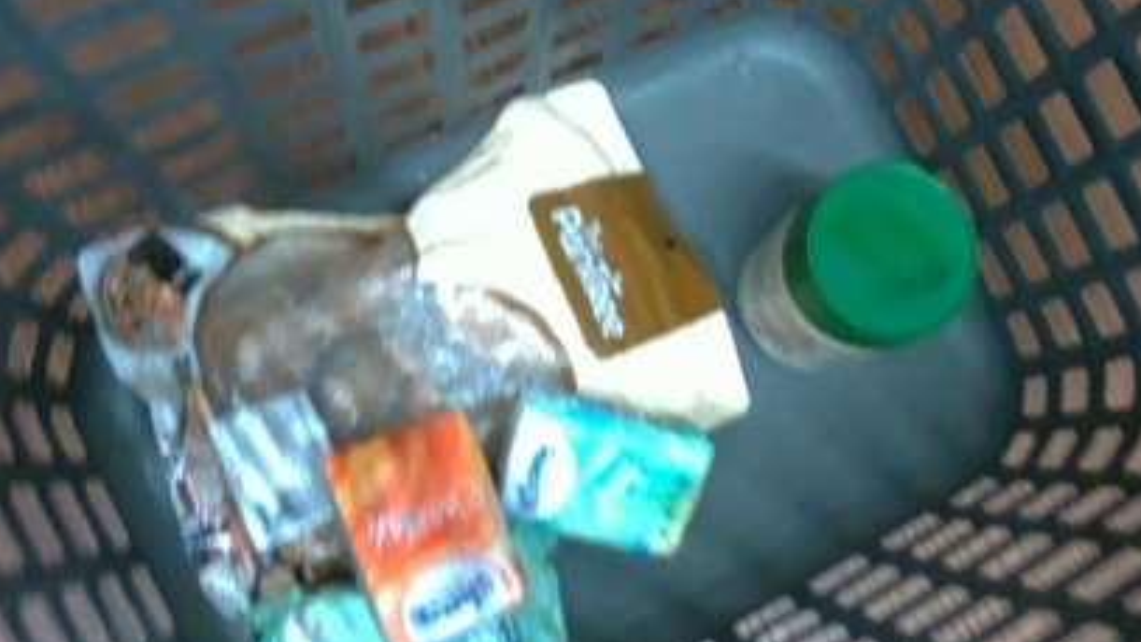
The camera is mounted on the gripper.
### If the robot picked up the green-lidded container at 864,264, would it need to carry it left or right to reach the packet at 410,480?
Left

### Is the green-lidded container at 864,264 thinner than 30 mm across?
No

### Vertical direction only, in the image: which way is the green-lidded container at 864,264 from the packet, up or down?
Up

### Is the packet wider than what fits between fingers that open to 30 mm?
Yes

